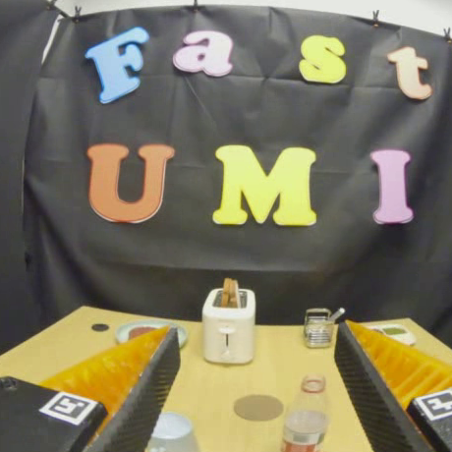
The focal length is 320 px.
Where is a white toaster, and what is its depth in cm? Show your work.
Location: (229, 323)
Edge pixels: (202, 326), (254, 326)
Apparent span = 254 - 202 = 52 px
True span ≈ 11.1 cm
Depth = focal length · true span / apparent span = 320 · 11.1 / 52 = 68.3 cm
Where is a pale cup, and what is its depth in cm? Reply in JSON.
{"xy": [173, 438], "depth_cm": 30.1}
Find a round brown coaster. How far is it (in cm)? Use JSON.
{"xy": [258, 407], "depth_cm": 47.2}
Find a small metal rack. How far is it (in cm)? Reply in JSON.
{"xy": [318, 326], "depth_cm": 75.9}
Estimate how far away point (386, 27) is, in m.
1.163
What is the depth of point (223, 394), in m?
0.513
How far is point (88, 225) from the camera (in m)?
1.016
